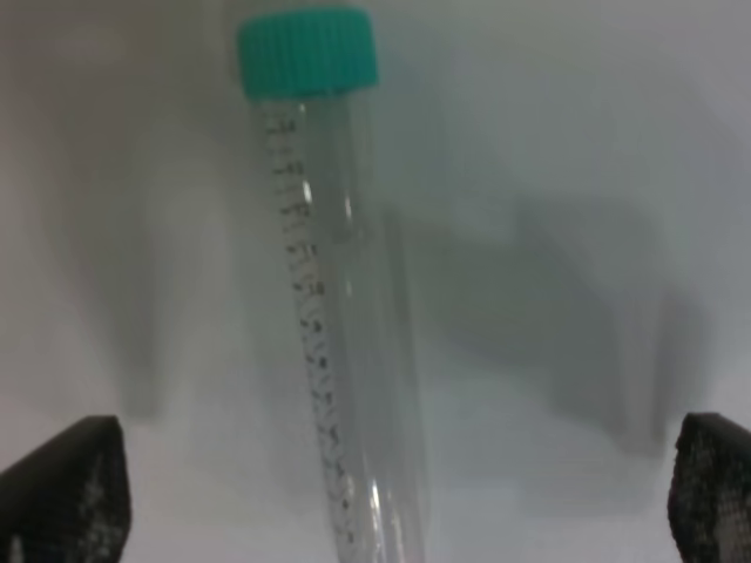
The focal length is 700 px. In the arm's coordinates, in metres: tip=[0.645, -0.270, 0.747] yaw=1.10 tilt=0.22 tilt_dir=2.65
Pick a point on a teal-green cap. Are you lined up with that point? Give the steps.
Teal-green cap: pixel (308, 53)
Going straight down, the gripper lands at: (396, 424)
Gap right in the image ≈ -0.016 m
Gap up in the image ≈ 0.068 m
Image right, in the arm's axes = (cos(yaw), sin(yaw)) = (cos(1.10), sin(1.10)) = (0.454, 0.891)
Image up, in the arm's axes = (-sin(yaw), cos(yaw)) = (-0.891, 0.454)
Move = gap right × image right + gap up × image up = -0.016 × (0.454, 0.891) + 0.068 × (-0.891, 0.454) = (-0.068, 0.017) m
Goal = tip + move = (0.645, -0.270) + (-0.068, 0.017) = (0.577, -0.253) m
Distance to move = √((-0.068)² + 0.017²) = 0.070 m
Lined up (within 0.02 m)? 0.070 ≥ 0.02, so no
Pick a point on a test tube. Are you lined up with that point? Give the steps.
Test tube: pixel (335, 294)
Going straight down, the gripper lands at: (396, 424)
Gap right in the image ≈ -0.012 m
Gap up in the image ≈ 0.025 m
Image right, in the arm's axes = (cos(yaw), sin(yaw)) = (cos(1.10), sin(1.10)) = (0.454, 0.891)
Image up, in the arm's axes = (-sin(yaw), cos(yaw)) = (-0.891, 0.454)
Move = gap right × image right + gap up × image up = -0.012 × (0.454, 0.891) + 0.025 × (-0.891, 0.454) = (-0.028, 0.001) m
Goal = tip + move = (0.645, -0.270) + (-0.028, 0.001) = (0.617, -0.269) m
Distance to move = √((-0.028)² + 0.001²) = 0.028 m
Lined up (within 0.02 m)? 0.028 ≥ 0.02, so no
